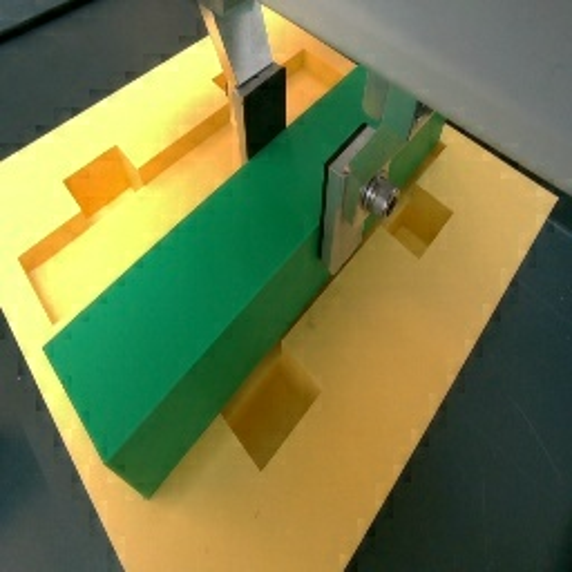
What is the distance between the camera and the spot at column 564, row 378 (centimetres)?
19 centimetres
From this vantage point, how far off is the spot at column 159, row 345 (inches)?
4 inches
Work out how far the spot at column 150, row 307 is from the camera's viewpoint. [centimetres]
11 centimetres
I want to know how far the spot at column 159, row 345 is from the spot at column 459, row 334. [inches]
5 inches
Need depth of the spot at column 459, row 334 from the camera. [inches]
6 inches
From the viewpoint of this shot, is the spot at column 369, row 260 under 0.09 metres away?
No
